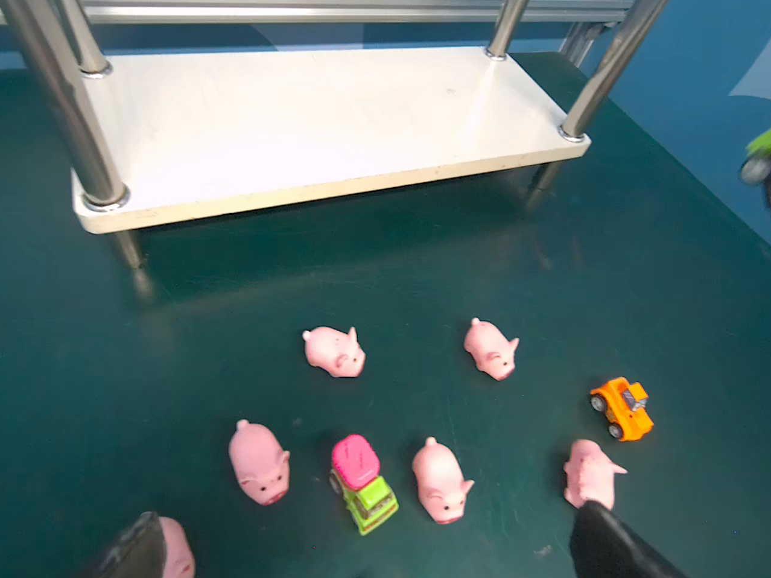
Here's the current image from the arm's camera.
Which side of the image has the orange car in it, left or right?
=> right
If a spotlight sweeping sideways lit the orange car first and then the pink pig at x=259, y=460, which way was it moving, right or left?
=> left
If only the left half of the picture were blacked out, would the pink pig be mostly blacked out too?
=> yes
